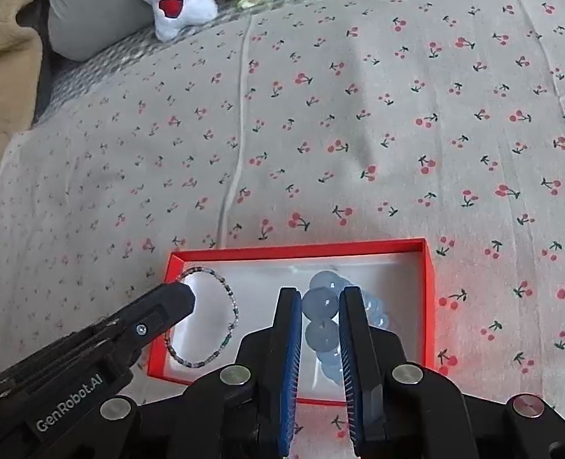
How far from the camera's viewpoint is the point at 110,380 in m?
0.12

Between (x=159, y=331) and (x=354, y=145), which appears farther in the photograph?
(x=354, y=145)

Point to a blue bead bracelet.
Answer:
(323, 302)

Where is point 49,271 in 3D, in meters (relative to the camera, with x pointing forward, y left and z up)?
(0.437, 0.298, -0.058)

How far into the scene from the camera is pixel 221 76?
15.81 inches

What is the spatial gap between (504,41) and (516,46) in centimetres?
1.2

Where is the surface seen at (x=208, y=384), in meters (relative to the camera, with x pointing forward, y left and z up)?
(0.078, 0.016, -0.033)

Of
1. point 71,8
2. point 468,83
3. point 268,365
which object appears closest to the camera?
point 268,365

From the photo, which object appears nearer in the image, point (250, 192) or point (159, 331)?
point (159, 331)

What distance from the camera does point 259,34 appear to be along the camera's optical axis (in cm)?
39.8

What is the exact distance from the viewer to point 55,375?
112mm

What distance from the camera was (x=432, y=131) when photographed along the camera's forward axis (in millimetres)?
292

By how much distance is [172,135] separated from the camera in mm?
414

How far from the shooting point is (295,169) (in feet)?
1.09

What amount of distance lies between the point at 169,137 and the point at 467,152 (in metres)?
0.30

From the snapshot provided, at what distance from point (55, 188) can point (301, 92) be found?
1.307 ft

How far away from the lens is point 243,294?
0.855 feet

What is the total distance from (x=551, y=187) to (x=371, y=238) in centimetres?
13.8
